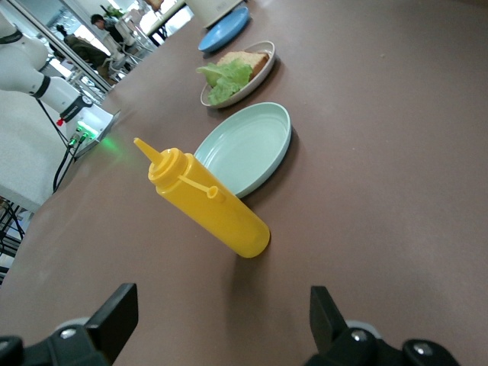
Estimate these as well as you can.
- Which would the camera see as farther away: the mint green plate or the green lettuce leaf seen at (227,78)? Use a full sentence.
- Comparing how far the mint green plate and the green lettuce leaf seen at (227,78) are from the camera, the farther is the green lettuce leaf.
- Not the length, the width: how wide is the yellow squeeze bottle? Use a full sentence.
- Width-wise, the yellow squeeze bottle comes in at 44 millimetres.
- How far is the yellow squeeze bottle seen at (180,178) to the green lettuce leaf seen at (227,78)? Use a full sentence.
- The real-world distance between the yellow squeeze bottle seen at (180,178) and the green lettuce leaf seen at (227,78) is approximately 411 millimetres.
- Tell me how far into the scene the yellow squeeze bottle sits, measured from the camera. Use a full sentence.
- In camera coordinates, the yellow squeeze bottle has a depth of 257 millimetres.
